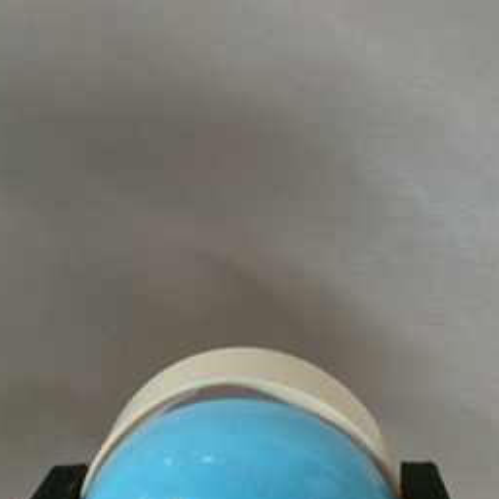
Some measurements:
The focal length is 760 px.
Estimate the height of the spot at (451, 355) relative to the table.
0.0 cm
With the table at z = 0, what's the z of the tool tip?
5.8 cm
